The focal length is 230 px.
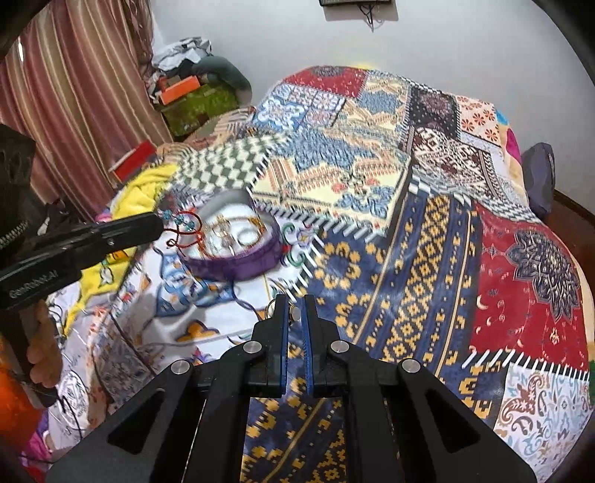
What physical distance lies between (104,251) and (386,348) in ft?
0.638

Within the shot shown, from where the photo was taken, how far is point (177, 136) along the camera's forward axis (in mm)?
1536

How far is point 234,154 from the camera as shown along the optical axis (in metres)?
0.305

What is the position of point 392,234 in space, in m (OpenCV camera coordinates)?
(0.089, -0.010, 0.186)

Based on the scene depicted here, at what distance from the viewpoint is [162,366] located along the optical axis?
150 millimetres

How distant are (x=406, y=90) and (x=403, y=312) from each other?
0.624 meters

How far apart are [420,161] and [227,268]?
39.0 cm

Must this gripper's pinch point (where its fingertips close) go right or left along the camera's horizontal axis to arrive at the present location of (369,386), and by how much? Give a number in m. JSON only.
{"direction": "right", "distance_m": 0.023}

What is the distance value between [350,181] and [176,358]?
0.240 meters

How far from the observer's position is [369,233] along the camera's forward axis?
0.192 m

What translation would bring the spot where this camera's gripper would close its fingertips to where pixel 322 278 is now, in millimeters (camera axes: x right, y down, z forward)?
(27, -8, 69)

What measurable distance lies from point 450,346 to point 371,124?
0.497 meters

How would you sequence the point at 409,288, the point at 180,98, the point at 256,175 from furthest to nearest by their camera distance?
1. the point at 180,98
2. the point at 256,175
3. the point at 409,288

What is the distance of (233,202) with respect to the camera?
248 mm

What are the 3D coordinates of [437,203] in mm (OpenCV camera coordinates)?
(139, -40, 184)

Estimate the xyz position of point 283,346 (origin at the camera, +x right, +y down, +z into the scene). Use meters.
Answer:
(-0.003, 0.040, 0.085)

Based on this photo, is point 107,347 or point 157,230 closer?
point 157,230

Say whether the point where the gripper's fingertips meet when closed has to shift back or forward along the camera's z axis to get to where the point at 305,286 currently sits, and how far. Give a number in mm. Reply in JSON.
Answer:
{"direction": "forward", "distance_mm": 69}

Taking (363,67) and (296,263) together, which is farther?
(363,67)

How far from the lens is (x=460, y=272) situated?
15.6 cm

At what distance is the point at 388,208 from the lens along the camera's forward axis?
19.3cm

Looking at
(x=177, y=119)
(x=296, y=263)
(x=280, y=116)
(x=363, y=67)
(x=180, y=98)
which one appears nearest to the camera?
(x=296, y=263)

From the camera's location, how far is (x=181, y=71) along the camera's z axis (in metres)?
1.082

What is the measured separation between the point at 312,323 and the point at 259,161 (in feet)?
0.803

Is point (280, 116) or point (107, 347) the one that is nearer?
point (107, 347)

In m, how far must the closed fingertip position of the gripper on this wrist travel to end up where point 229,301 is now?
0.084

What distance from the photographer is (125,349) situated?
0.166 metres
